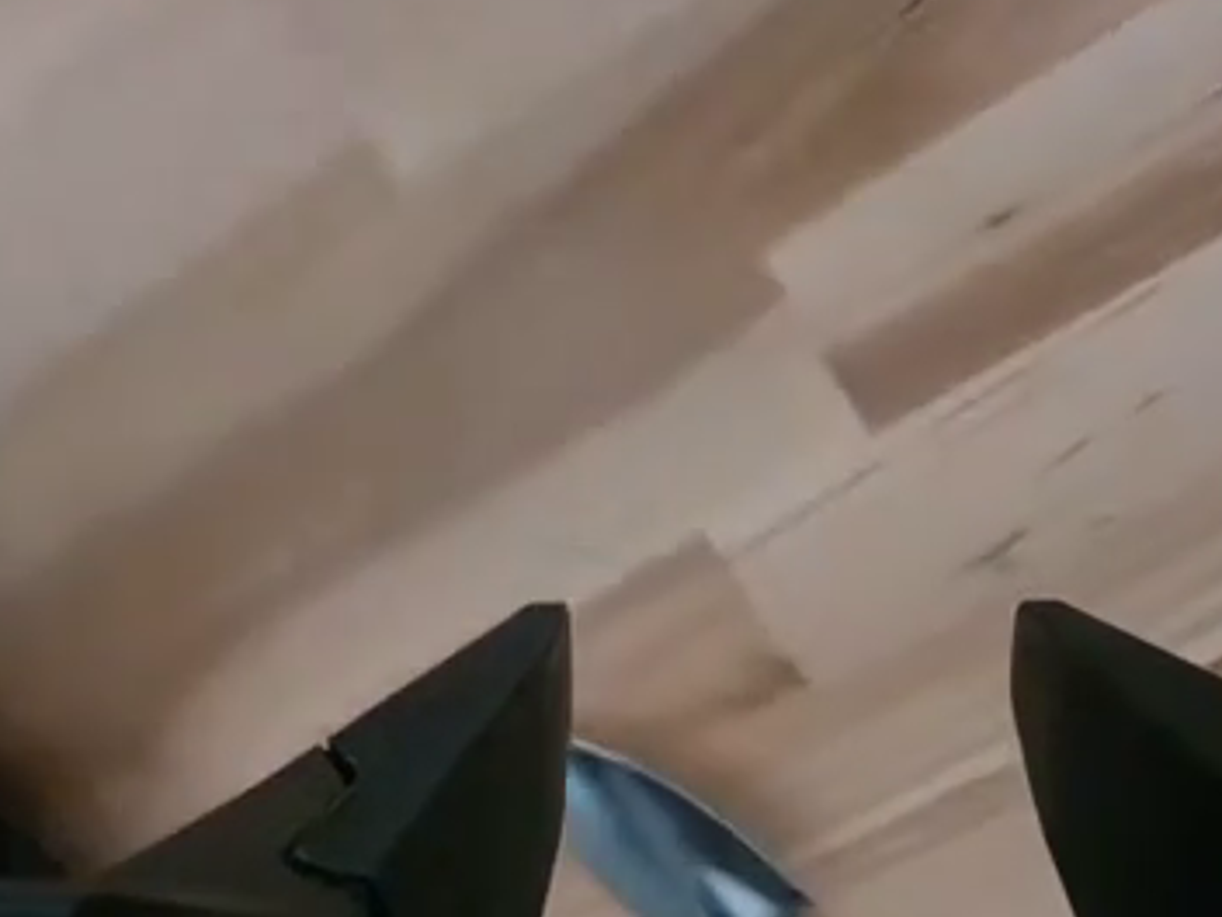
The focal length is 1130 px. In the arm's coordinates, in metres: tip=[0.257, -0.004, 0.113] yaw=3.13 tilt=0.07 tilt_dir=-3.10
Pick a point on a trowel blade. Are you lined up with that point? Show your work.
Trowel blade: pixel (671, 856)
Going straight down, the gripper lands at: (693, 363)
Gap right in the picture ≈ -0.005 m
Gap up in the picture ≈ -0.119 m
Picture right, in the arm's axes = (cos(yaw), sin(yaw)) = (cos(3.13), sin(3.13)) = (-1.000, 0.012)
Picture up, in the arm's axes = (-sin(yaw), cos(yaw)) = (-0.012, -1.000)
Move = gap right · picture right + gap up · picture up = -0.005 · (-1.000, 0.012) + (-0.119) · (-0.012, -1.000) = (0.006, 0.119) m
New position = tip + move = (0.257, -0.004) + (0.006, 0.119) = (0.263, 0.115) m
Distance to move = √(0.006² + 0.119²) = 0.119 m
Lined up (within 0.02 m)? 0.119 ≥ 0.02, so no
